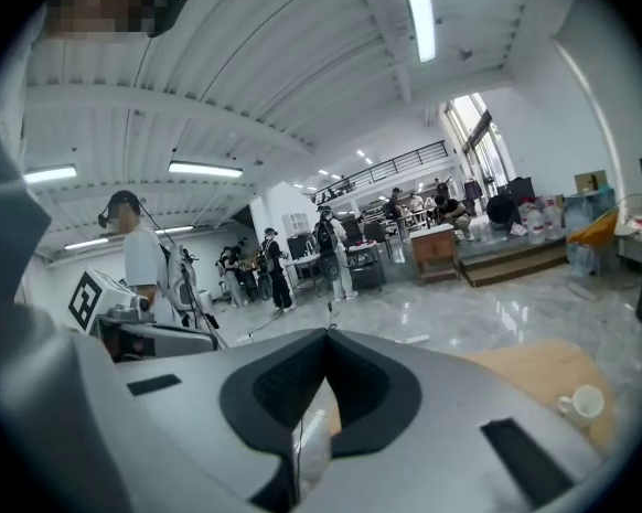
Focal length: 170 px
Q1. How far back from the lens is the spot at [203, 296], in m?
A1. Close to 4.601m.

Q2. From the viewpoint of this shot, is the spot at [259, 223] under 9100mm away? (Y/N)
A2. Y

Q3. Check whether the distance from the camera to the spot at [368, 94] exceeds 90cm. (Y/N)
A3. Y

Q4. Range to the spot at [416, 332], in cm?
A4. Looks like 143.2cm.

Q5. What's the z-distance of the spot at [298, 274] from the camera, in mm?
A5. I'd estimate 4099mm.

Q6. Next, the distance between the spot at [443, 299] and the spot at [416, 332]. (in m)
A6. Around 0.690m.

